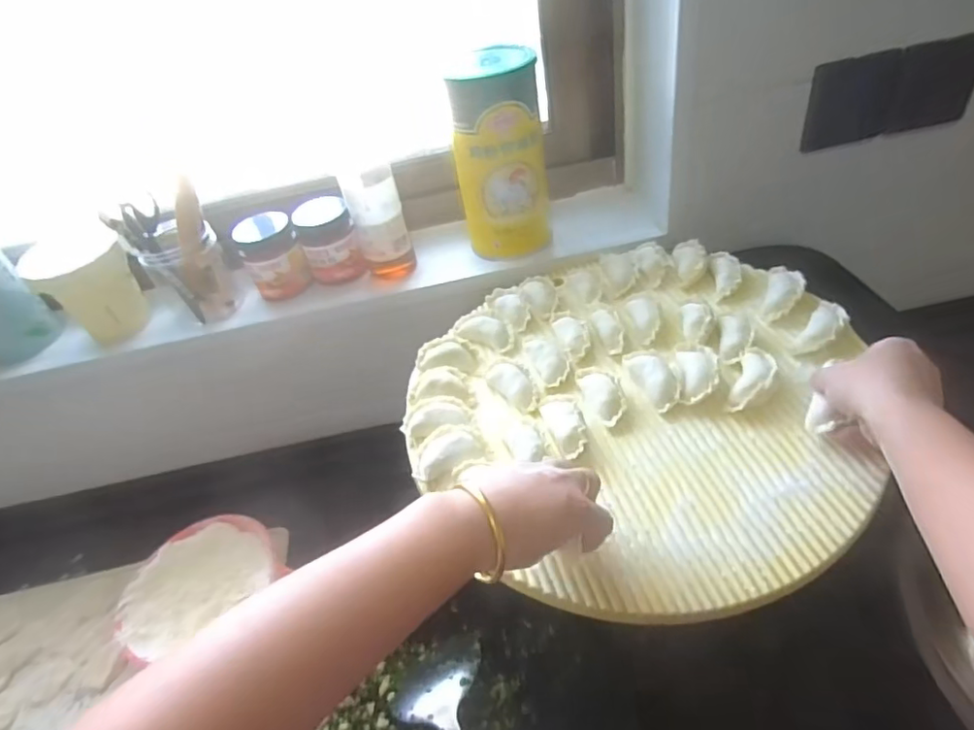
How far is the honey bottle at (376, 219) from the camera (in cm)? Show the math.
Opposite edges: (362, 165), (397, 278)
True span ≈ 13.5 cm
Span in the image = √((397 - 362)² + (278 - 165)²) = 118 px
Focal length ≈ 590 px
Distance from the camera = focal length × true span / span in the image = 590 × 13.5 / 118 = 67.5 cm
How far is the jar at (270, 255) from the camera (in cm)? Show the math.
Opposite edges: (255, 215), (288, 298)
True span ≈ 10.7 cm
Span in the image = √((288 - 255)² + (298 - 215)²) = 89 px
Distance from the camera = focal length × true span / span in the image = 590 × 10.7 / 89 = 70.9 cm
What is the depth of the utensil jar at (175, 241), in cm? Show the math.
Opposite edges: (146, 193), (208, 323)
True span ≈ 16.9 cm
Span in the image = √((208 - 146)² + (323 - 193)²) = 144 px
Distance from the camera = focal length × true span / span in the image = 590 × 16.9 / 144 = 69.2 cm
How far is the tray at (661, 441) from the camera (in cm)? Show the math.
Opposite edges: (408, 462), (883, 462)
True span ≈ 41.5 cm
Span in the image = 883 - 408 = 475 px
Distance from the camera = focal length × true span / span in the image = 590 × 41.5 / 475 = 51.5 cm
